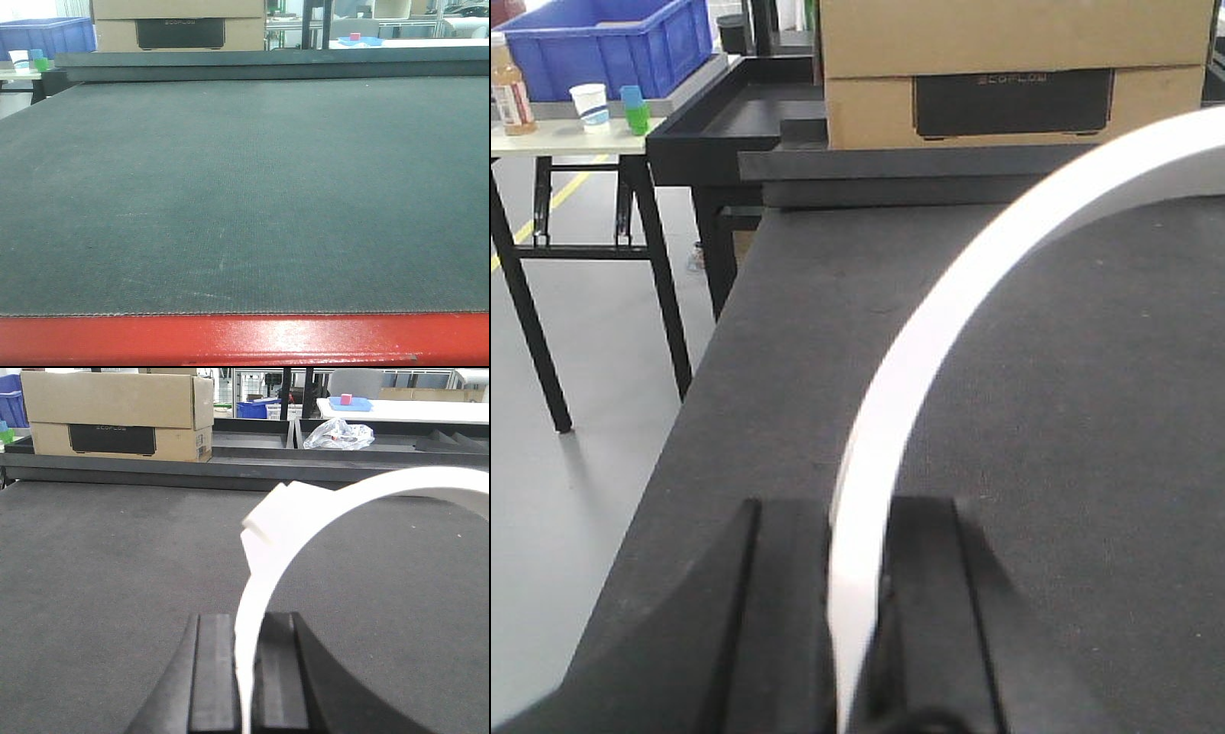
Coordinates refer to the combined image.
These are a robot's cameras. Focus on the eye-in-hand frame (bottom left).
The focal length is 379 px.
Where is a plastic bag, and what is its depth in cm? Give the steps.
Pixel: (336, 434)
Opposite edges: (311, 432), (373, 435)
Span in the image = √((373 - 311)² + (435 - 432)²) = 62 px
Physical span ≈ 28.0 cm
Distance = focal length · physical span / span in the image = 379 · 28.0 / 62 = 171.2 cm
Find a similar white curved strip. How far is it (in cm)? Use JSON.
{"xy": [367, 491], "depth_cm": 11.6}
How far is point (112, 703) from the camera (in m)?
0.467
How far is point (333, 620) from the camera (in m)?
0.602
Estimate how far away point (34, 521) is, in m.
0.892
